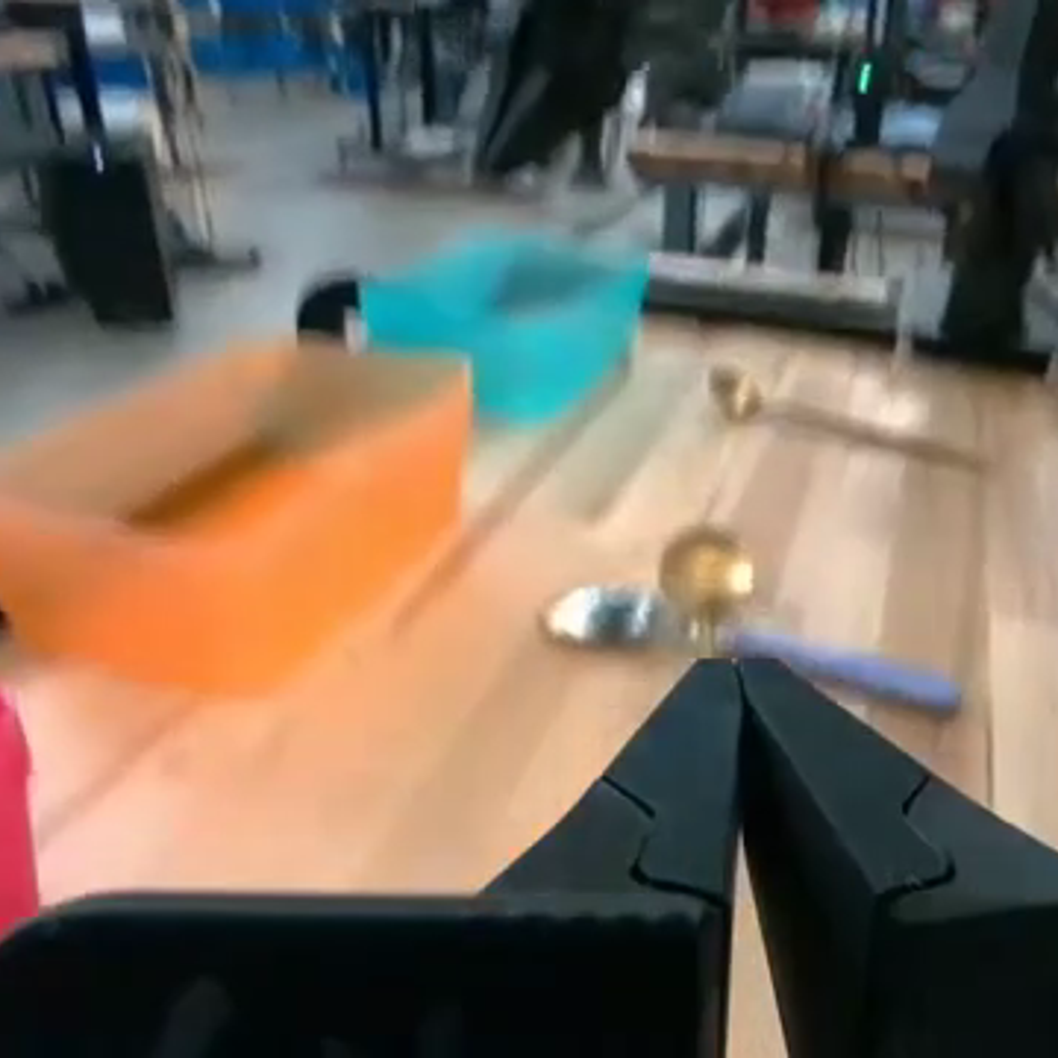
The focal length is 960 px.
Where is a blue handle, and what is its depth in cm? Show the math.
Position in the image: (921, 689)
Opposite edges: (734, 635), (960, 700)
Span in the image = √((960 - 734)² + (700 - 635)²) = 235 px
Physical span ≈ 8.8 cm
Depth = focal length · physical span / span in the image = 960 · 8.8 / 235 = 35.9 cm
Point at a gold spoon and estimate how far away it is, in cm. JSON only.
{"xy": [739, 395], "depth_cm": 58.5}
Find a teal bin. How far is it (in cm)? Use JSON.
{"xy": [548, 348], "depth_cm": 53.7}
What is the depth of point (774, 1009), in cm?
24.0
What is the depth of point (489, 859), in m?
0.28
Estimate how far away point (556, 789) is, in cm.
30.4
